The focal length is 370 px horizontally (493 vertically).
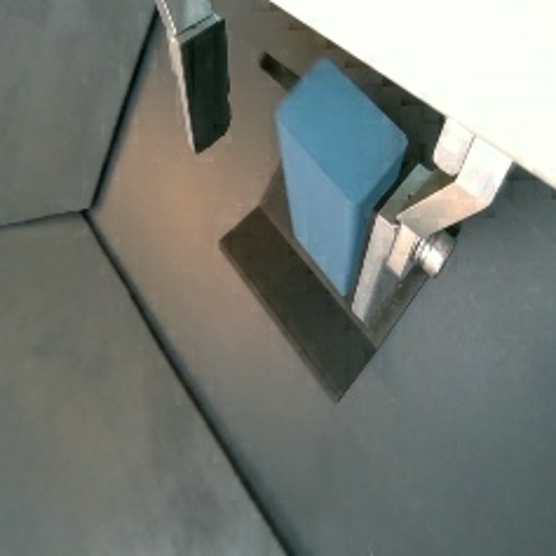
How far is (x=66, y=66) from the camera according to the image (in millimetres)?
331

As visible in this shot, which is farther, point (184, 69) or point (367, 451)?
point (367, 451)

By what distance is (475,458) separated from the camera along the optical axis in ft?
0.76

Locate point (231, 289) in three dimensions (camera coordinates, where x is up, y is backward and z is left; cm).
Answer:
(-0.8, -31.3, 4.0)

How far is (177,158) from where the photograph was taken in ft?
1.09

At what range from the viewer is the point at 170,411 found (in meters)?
0.33

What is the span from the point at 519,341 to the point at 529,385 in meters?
0.02

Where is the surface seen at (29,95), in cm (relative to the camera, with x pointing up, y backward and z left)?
(13.2, -33.8, 23.9)

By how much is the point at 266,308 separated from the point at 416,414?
4.46 inches

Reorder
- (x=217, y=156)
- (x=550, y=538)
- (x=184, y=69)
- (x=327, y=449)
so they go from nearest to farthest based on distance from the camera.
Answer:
(x=184, y=69), (x=550, y=538), (x=327, y=449), (x=217, y=156)

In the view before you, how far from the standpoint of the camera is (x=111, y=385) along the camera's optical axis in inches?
13.16

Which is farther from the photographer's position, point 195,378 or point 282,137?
point 195,378

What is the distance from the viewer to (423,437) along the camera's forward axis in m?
0.25

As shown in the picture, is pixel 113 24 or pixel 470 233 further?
pixel 113 24

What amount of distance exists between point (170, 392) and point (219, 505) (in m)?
0.09

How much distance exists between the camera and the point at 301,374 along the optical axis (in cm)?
28.7

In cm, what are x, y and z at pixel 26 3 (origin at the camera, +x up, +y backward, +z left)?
(18.0, -30.7, 21.9)

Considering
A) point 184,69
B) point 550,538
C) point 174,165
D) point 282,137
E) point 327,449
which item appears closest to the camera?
point 184,69

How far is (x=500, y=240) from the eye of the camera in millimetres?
216

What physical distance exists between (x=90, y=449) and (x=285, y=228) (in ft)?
0.74

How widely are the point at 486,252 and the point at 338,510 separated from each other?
0.572ft

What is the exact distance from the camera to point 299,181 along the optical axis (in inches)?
7.15
